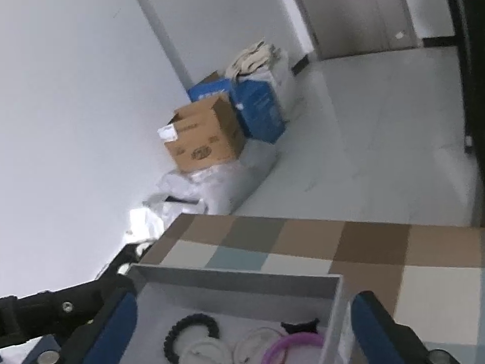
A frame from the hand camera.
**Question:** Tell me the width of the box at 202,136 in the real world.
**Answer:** ~0.298 metres

